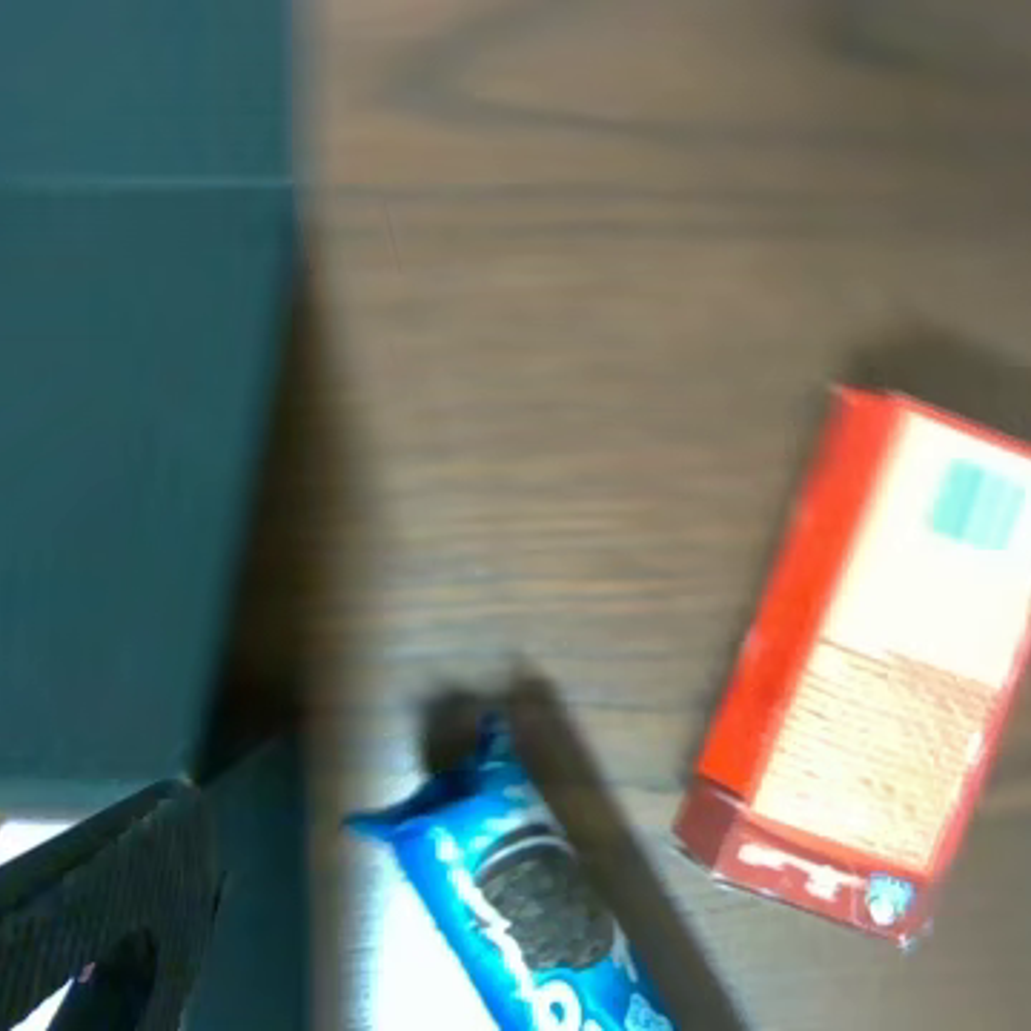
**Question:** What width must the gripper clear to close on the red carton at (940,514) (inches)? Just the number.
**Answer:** 2.9

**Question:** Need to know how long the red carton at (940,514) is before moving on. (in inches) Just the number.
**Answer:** 5.5

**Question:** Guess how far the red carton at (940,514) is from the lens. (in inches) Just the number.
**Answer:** 9.9

